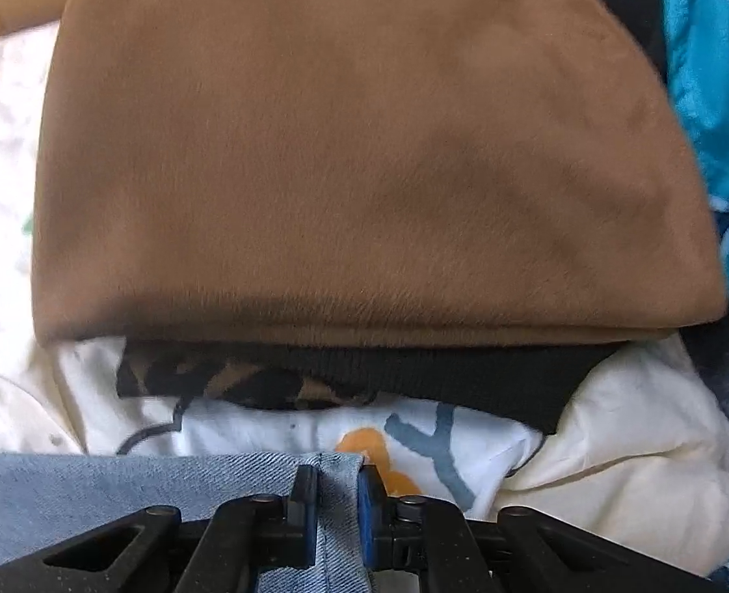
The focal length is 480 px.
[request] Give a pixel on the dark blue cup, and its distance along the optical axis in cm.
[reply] no dark blue cup visible
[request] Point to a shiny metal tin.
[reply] no shiny metal tin in view
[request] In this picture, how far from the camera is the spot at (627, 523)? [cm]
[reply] 16
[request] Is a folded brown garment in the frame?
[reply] yes
